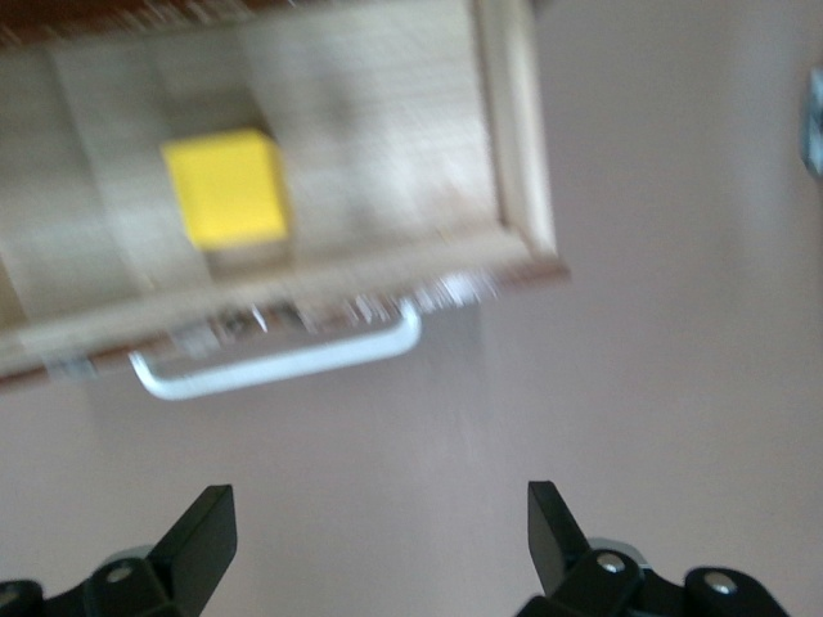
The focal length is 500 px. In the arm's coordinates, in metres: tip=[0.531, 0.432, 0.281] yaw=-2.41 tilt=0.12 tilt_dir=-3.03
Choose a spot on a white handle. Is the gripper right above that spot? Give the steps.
White handle: pixel (387, 343)
Where the gripper would land: (367, 319)
Gap right in the image ≈ 0.009 m
Gap up in the image ≈ 0.017 m (measured parallel to the ground, though from here the point appears below the landing spot)
Image right, in the arm's axes = (cos(yaw), sin(yaw)) = (cos(-2.41), sin(-2.41)) = (-0.744, -0.668)
Image up, in the arm's axes = (-sin(yaw), cos(yaw)) = (0.668, -0.744)
Move = gap right × image right + gap up × image up = 0.009 × (-0.744, -0.668) + 0.017 × (0.668, -0.744) = (0.005, -0.019) m
Target = tip + move = (0.531, 0.432) + (0.005, -0.019) = (0.536, 0.413) m
Length of the move = √(0.005² + (-0.019)²) = 0.01965 m
Lined up (within 0.02 m)? 0.01965 < 0.02, so yes
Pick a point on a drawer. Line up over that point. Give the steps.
Drawer: pixel (399, 106)
Where the gripper would land: (367, 319)
Gap right in the image ≈ 0.020 m
Gap up in the image ≈ 0.153 m
Image right, in the arm's axes = (cos(yaw), sin(yaw)) = (cos(-2.41), sin(-2.41)) = (-0.744, -0.668)
Image up, in the arm's axes = (-sin(yaw), cos(yaw)) = (0.668, -0.744)
Move = gap right × image right + gap up × image up = 0.020 × (-0.744, -0.668) + 0.153 × (0.668, -0.744) = (0.087, -0.127) m
Target = tip + move = (0.531, 0.432) + (0.087, -0.127) = (0.618, 0.305) m
Length of the move = √(0.087² + (-0.127)²) = 0.154 m
Lined up already (within 0.02 m)? 0.154 ≥ 0.02, so no
